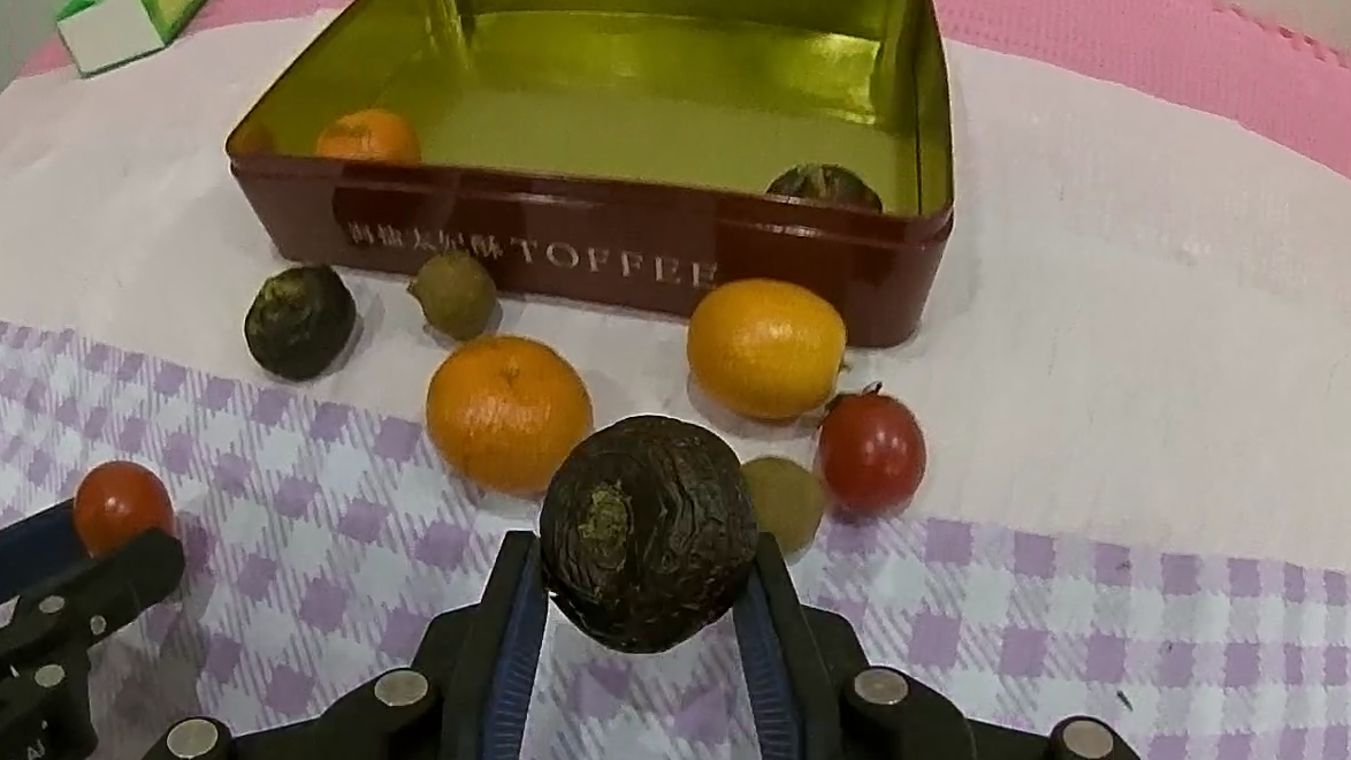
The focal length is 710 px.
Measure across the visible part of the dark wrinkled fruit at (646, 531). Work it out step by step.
True size ≈ 3.6 cm
Edge pixels: (593, 432), (699, 630)
Size in pixels = sqrt((699 - 593)^2 + (630 - 432)^2) = 225 px
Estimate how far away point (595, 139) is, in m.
0.262
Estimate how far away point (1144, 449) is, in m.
0.172
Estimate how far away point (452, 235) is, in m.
0.207
